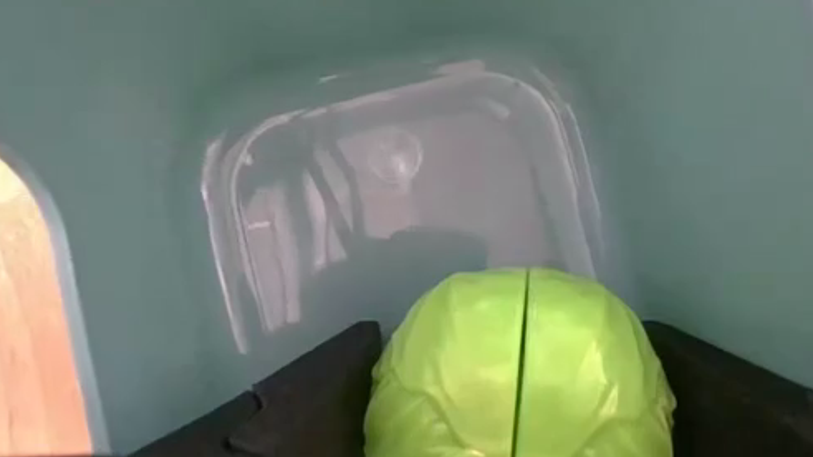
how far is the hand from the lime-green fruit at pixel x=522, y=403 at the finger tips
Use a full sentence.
The lime-green fruit at pixel x=522, y=403 lies roughly 29 mm from the fingertips.
